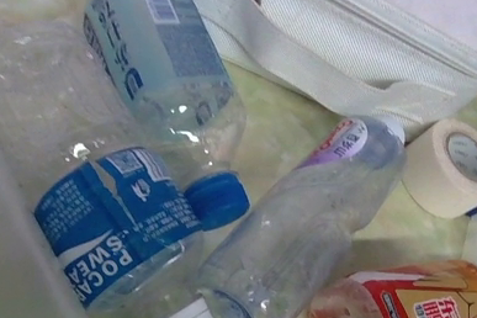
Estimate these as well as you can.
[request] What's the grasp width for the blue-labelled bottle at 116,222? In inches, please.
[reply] 2.2 inches
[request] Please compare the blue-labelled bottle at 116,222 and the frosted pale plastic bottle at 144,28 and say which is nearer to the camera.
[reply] the blue-labelled bottle
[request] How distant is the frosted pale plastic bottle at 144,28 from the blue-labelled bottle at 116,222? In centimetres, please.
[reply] 11.1 centimetres
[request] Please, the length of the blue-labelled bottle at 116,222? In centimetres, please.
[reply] 12.6 centimetres
